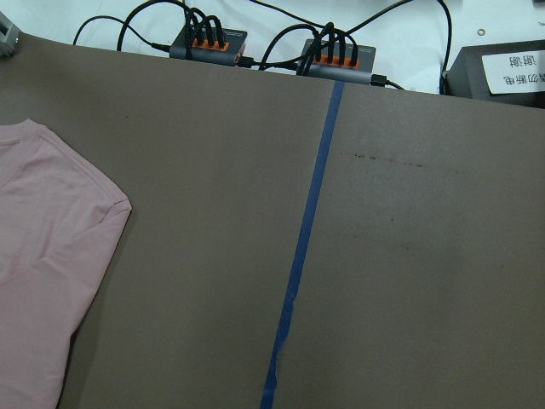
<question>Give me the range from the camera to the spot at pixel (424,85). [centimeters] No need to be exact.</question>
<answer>About 50 cm.</answer>
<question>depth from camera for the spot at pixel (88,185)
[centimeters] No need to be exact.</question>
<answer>About 41 cm.</answer>
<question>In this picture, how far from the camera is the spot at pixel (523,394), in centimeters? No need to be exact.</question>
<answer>About 31 cm.</answer>
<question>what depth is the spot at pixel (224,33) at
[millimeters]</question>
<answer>About 531 mm.</answer>
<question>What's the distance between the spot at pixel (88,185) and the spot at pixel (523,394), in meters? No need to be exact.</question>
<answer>About 0.44 m.</answer>
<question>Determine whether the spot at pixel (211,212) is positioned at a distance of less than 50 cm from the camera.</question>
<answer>Yes.</answer>
